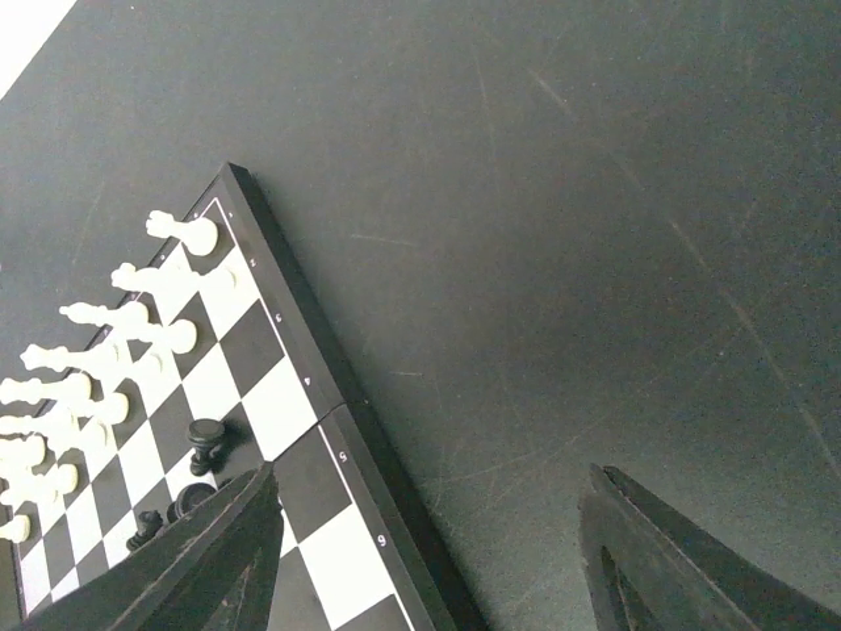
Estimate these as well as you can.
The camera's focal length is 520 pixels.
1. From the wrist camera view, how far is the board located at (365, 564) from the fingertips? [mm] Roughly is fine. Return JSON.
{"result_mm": 94}
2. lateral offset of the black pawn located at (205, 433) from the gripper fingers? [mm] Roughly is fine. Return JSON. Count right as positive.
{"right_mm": -91}
